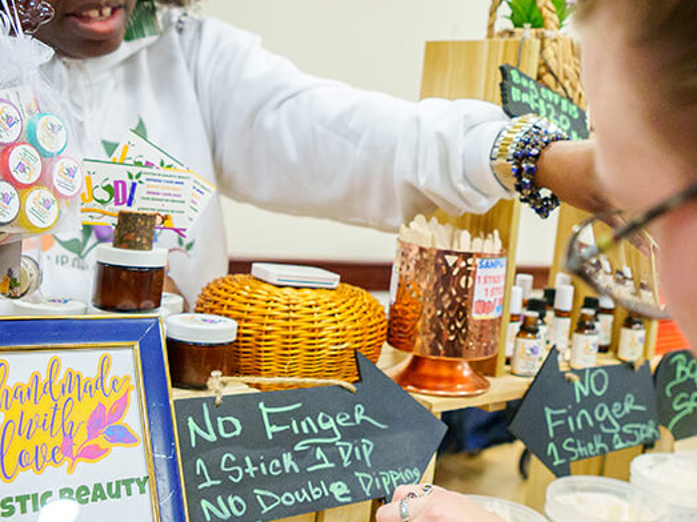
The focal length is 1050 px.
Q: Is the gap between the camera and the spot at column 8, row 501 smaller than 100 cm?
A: Yes.
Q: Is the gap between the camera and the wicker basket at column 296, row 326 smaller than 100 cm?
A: Yes.
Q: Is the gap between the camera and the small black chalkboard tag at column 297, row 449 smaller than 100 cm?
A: Yes.
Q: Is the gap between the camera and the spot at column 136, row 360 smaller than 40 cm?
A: No.
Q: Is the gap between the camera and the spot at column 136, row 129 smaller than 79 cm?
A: No.
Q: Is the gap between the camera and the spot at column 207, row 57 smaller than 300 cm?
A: Yes.
